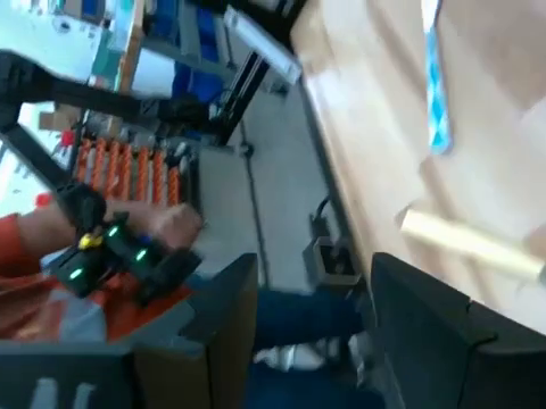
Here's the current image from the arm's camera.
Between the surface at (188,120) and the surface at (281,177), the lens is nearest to the surface at (188,120).
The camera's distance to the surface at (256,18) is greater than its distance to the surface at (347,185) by 175 millimetres.
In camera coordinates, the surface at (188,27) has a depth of 2332 millimetres.
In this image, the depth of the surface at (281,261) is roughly 2181 millimetres.
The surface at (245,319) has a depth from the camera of 87 millimetres.
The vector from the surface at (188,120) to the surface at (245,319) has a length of 699 millimetres.
